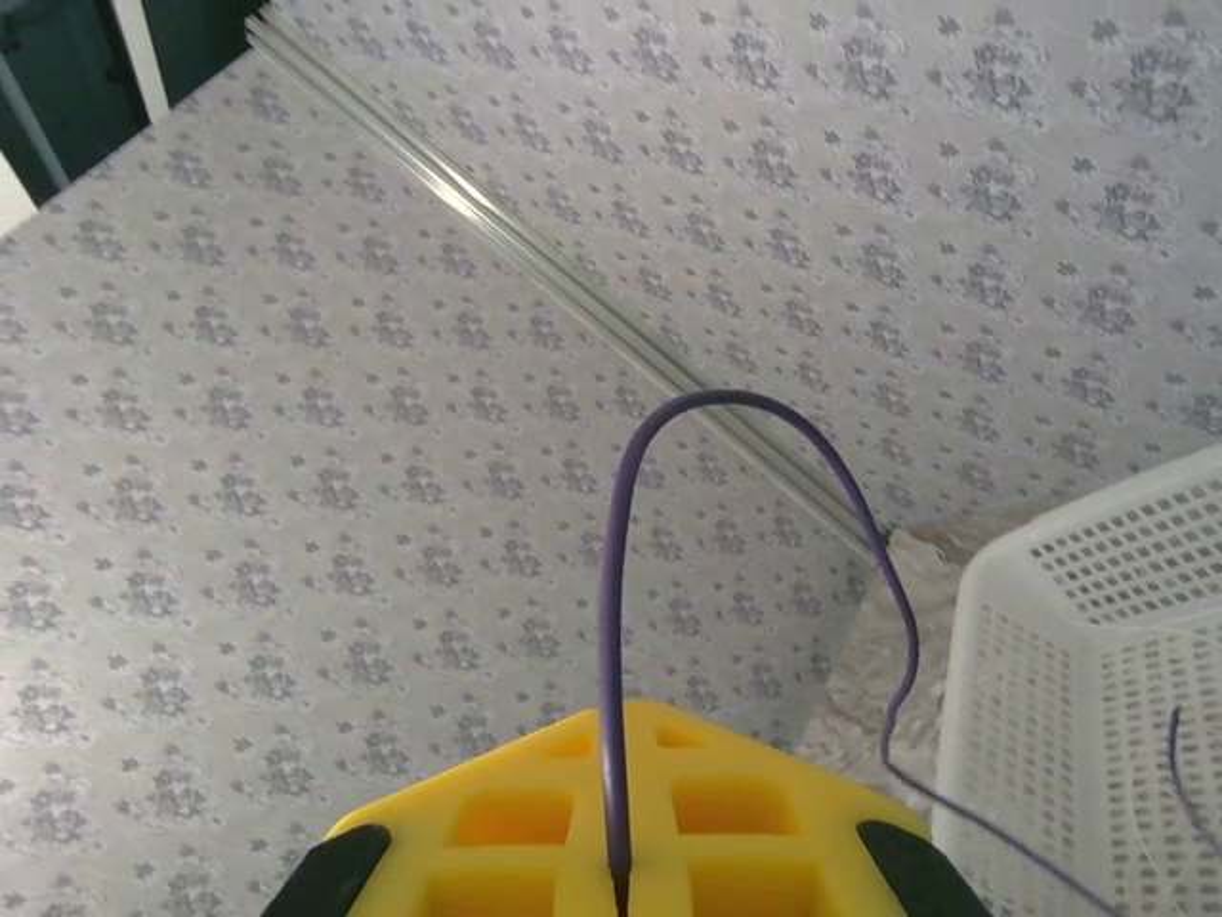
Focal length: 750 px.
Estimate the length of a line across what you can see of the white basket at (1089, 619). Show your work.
True span ≈ 24.9 cm
Edge pixels: (1079, 499), (1079, 879)
Span in the image = 879 − 499 = 380 px
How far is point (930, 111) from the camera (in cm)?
51.9
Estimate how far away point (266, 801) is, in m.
0.658
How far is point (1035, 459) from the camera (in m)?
0.725
